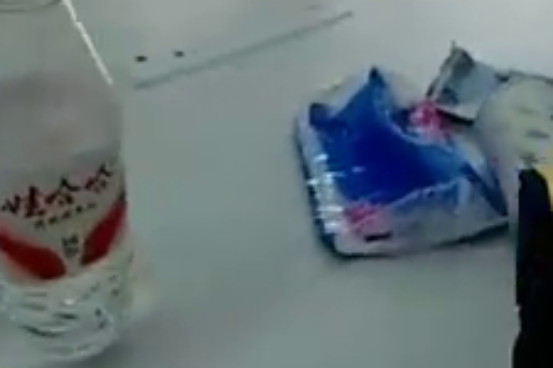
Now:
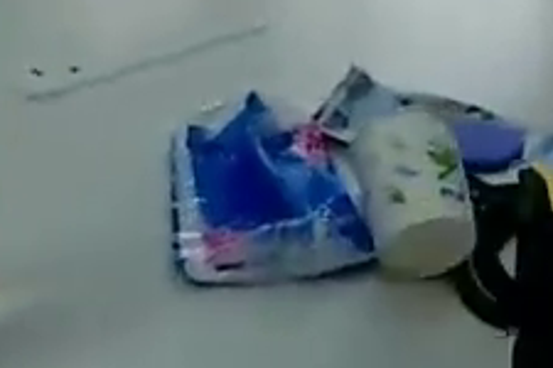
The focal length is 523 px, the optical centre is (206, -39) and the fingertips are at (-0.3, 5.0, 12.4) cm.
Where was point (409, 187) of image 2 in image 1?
[541, 149]
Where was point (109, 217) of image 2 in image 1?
[244, 196]
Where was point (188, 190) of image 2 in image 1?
[320, 166]
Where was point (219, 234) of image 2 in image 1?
[358, 207]
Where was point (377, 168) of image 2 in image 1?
[506, 134]
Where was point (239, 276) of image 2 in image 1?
[387, 246]
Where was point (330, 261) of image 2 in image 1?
[469, 226]
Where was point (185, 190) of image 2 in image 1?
[317, 166]
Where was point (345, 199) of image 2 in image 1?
[470, 170]
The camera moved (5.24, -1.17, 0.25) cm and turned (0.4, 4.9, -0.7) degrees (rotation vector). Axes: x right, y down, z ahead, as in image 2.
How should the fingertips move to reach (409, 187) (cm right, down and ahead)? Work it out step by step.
Match in image 1: (541, 149)
Lens distortion: too large to triangulate
Depth by eye ≈ 23.1 cm
Right of the camera ≈ 10.2 cm
Down from the camera ≈ 11.4 cm
Offset = (right, down, depth) - fingertips = (10.2, 11.4, 23.1) - (-0.3, 5.0, 12.4) = (10.5, 6.4, 10.7) cm
Would the fingertips close on that exact spot? no
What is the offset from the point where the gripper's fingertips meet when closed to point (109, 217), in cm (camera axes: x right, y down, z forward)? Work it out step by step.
Match in image 1: (244, 196)
Lens distortion: too large to triangulate
Depth by eye ≈ 27.1 cm
Right of the camera ≈ -5.6 cm
Down from the camera ≈ 14.7 cm
Offset = (right, down, depth) - fingertips = (-5.6, 14.7, 27.1) - (-0.3, 5.0, 12.4) = (-5.3, 9.7, 14.7) cm
Would the fingertips close on that exact spot? no
